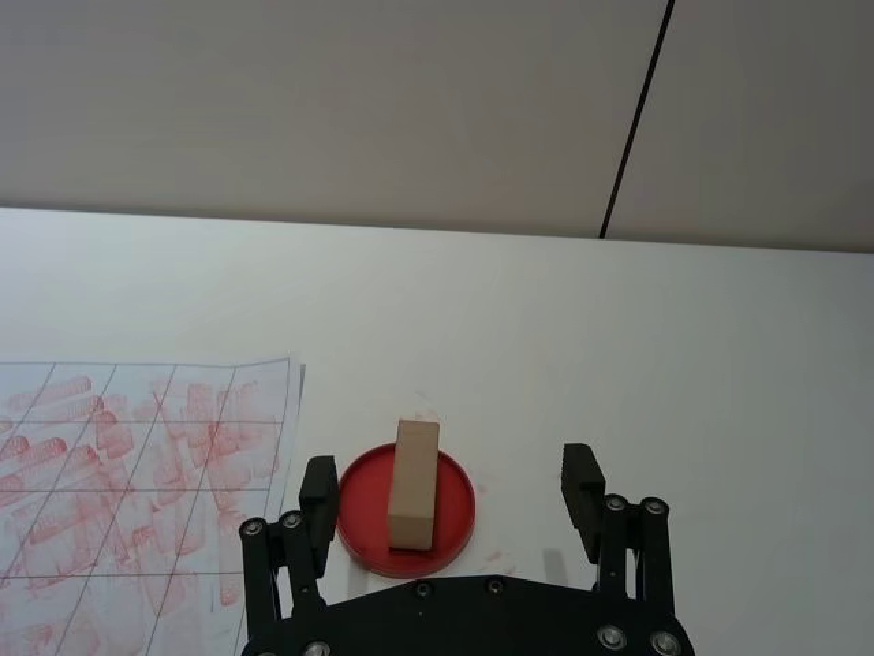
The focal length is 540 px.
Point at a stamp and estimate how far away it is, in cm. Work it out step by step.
Location: (413, 481)
Endpoints: (393, 483), (436, 486)
Apparent size = sqrt((436 - 393)**2 + (486 - 483)**2) = 43 px
Physical size ~ 1.8 cm
Distance = focal length * physical size / apparent size = 540 * 1.8 / 43 = 22.6 cm
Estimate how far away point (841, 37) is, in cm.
31.6
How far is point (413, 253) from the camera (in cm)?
38.2
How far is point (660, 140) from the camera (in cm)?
36.1
